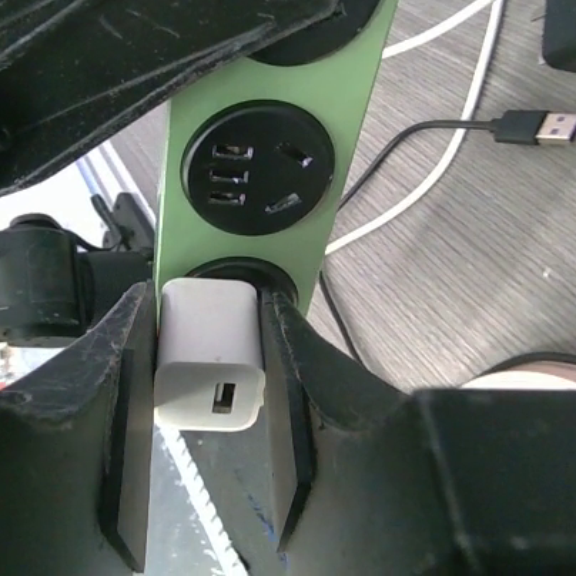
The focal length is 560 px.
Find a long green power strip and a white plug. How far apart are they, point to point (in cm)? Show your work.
Long green power strip: at (331, 87), depth ≈ 11.9 cm
White plug: at (211, 361), depth ≈ 12.2 cm
Gap across the image ≈ 6.4 cm
Depth gap = 12.2 - 11.9 = 0.3 cm
Straight-line distance = √(gap across the image² + depth gap²) = √(6.4² + 0.3²) = 6.4 cm
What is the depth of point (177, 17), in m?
0.099
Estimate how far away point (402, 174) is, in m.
0.274
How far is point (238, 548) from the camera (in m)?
0.373
